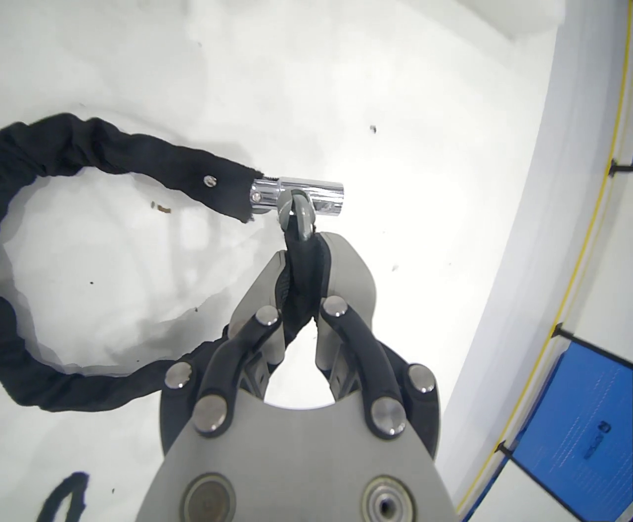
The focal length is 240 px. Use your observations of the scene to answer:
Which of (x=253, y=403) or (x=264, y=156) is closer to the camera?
(x=253, y=403)

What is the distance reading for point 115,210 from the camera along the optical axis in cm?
14.4

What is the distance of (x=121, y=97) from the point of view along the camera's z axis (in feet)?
0.418

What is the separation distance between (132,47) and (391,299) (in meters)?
0.279

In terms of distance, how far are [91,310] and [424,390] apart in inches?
7.80

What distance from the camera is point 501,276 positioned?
1419mm

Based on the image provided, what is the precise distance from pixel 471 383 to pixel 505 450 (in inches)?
68.80

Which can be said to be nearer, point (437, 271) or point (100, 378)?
point (100, 378)

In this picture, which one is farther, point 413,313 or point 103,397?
point 413,313

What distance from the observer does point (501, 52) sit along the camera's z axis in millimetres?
205

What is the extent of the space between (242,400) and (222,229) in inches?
5.03

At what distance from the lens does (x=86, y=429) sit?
17.7cm

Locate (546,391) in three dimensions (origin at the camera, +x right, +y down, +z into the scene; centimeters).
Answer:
(247.4, 138.6, 215.9)

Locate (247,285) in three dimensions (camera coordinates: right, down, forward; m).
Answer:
(-0.046, 0.025, 0.189)

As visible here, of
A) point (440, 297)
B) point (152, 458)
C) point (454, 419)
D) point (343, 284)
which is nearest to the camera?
point (343, 284)

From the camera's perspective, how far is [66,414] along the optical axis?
0.551 feet

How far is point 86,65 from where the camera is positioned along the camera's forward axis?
11.7 cm

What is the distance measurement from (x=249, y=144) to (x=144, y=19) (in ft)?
0.282

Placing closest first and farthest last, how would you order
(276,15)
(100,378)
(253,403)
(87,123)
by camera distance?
(253,403), (87,123), (276,15), (100,378)

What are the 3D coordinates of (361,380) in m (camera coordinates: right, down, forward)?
(0.016, 0.035, 0.065)

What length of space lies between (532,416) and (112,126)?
3.743 metres

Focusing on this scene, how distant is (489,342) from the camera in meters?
1.618

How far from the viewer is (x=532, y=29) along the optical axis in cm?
18.4
